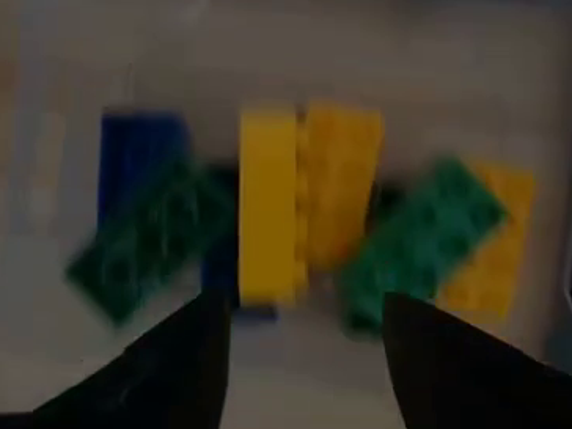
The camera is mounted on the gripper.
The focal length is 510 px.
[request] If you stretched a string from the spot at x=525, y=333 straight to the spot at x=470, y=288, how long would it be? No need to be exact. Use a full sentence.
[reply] Measured point to point, the spot at x=525, y=333 and the spot at x=470, y=288 are 0.05 metres apart.
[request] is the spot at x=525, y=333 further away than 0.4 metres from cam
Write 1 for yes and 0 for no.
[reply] 0
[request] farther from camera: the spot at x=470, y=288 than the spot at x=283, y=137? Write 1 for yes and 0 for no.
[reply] 1
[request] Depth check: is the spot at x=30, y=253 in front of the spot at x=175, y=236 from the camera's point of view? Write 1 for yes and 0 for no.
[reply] 0
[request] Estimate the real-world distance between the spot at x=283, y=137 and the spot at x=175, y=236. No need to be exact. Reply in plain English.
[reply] Straight-line distance, the spot at x=283, y=137 to the spot at x=175, y=236: 0.05 metres.
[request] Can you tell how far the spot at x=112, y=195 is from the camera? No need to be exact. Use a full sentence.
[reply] From the viewpoint of this photo, the spot at x=112, y=195 is 0.19 metres away.
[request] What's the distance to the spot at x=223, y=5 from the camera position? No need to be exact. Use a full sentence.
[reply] In camera coordinates, the spot at x=223, y=5 has a depth of 0.23 metres.
